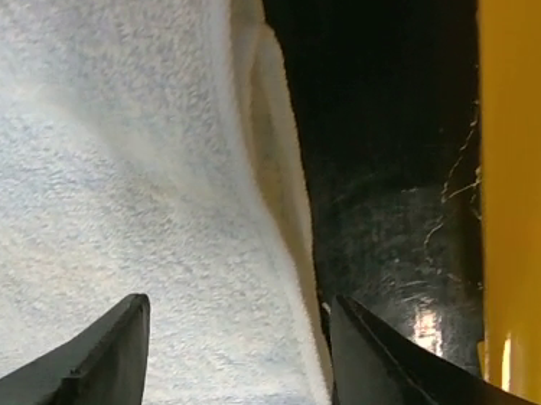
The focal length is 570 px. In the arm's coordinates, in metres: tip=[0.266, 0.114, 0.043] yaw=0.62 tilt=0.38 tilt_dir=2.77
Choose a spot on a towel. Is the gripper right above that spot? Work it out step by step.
Towel: at (26, 139)
Where the gripper would land: (251, 273)
Error right in the picture ≈ -0.062 m
Error up in the picture ≈ 0.038 m
Picture right, in the arm's axes = (cos(yaw), sin(yaw)) = (cos(0.62), sin(0.62)) = (0.814, 0.581)
Picture up, in the arm's axes = (-sin(yaw), cos(yaw)) = (-0.581, 0.814)
Move = error right · picture right + error up · picture up = -0.062 · (0.814, 0.581) + 0.038 · (-0.581, 0.814) = (-0.073, -0.005) m
Goal = tip + move = (0.266, 0.114) + (-0.073, -0.005) = (0.193, 0.109) m
Length of the move = √((-0.073)² + (-0.005)²) = 0.073 m
Lined up (within 0.02 m)? 0.073 ≥ 0.02, so no
